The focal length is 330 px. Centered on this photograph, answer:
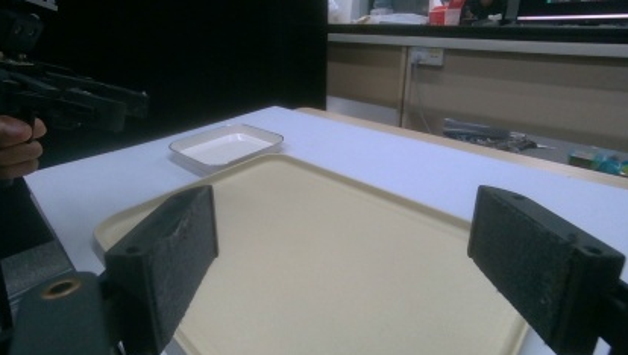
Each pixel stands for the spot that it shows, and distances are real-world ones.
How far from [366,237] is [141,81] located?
0.558m

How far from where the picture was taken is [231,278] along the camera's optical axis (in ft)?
0.964

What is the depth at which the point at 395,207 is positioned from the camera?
1.279 ft

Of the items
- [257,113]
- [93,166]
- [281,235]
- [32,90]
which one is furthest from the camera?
[257,113]

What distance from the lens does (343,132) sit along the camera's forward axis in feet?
2.031

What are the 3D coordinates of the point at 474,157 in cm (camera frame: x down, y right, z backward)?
(-3.2, 24.6, -50.7)

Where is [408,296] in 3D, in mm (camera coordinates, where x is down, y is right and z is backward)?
(98, 78, -271)

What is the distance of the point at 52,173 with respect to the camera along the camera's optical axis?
509 millimetres

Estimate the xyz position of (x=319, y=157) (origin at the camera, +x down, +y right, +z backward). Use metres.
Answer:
(-0.033, 0.009, -0.526)

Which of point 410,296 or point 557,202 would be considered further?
point 557,202

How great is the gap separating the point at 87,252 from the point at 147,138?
0.376m

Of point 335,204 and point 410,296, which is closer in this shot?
point 410,296

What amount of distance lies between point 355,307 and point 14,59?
0.350 m

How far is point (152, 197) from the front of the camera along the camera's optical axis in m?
0.432

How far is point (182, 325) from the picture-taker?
252 mm

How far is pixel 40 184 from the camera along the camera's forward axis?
0.480m

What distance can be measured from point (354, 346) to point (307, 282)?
7.0cm

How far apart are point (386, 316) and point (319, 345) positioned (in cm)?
5.7

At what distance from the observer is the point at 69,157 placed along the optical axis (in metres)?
0.567

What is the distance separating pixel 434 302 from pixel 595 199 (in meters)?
0.281

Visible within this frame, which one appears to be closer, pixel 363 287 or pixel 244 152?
pixel 363 287

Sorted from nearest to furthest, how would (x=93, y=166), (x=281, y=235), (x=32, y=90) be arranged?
(x=32, y=90) → (x=281, y=235) → (x=93, y=166)

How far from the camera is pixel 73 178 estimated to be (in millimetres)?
491
